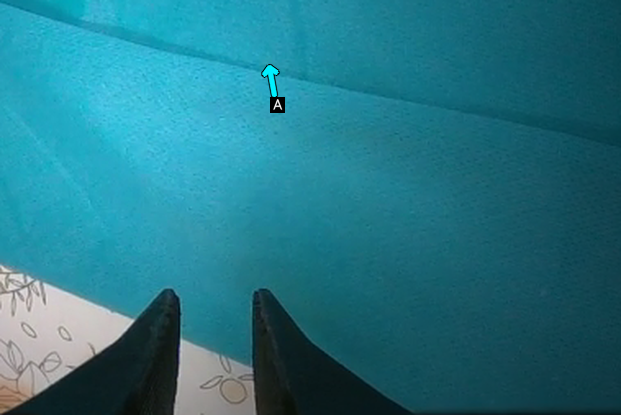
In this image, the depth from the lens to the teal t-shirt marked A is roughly seven inches.
